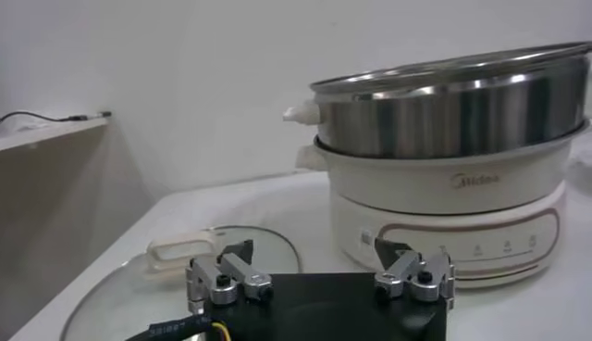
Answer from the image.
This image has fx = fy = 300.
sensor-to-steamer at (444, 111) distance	249 mm
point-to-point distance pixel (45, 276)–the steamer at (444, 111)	1089 mm
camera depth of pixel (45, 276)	853 mm
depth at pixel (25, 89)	695 mm
